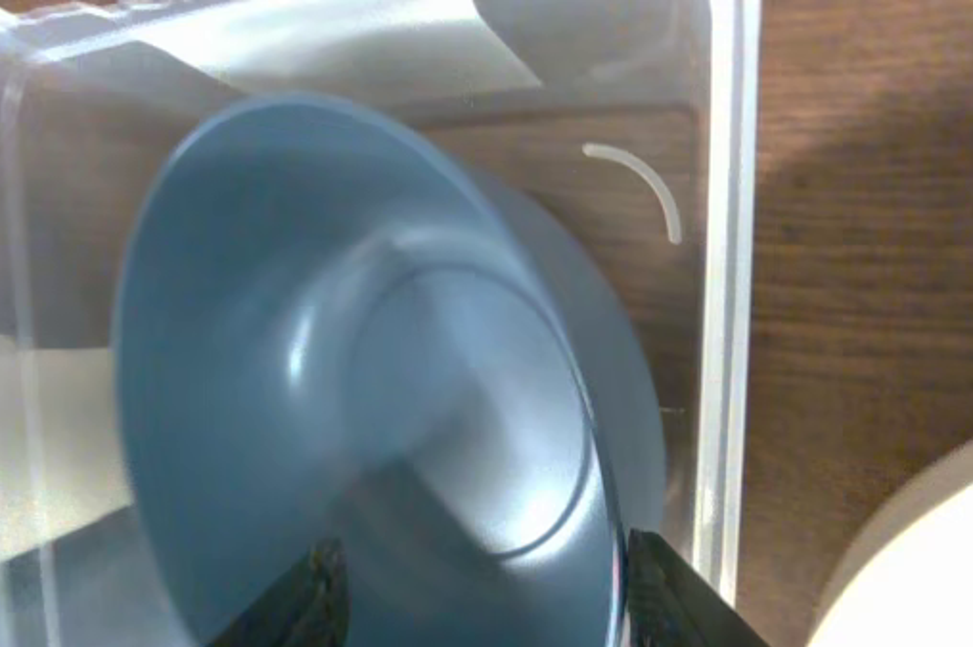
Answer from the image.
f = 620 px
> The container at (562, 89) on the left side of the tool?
Nope
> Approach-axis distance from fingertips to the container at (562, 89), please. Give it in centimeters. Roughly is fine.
13 centimeters
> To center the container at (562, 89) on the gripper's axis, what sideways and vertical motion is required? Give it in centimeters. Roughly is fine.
3 centimeters to the right / 6 centimeters up
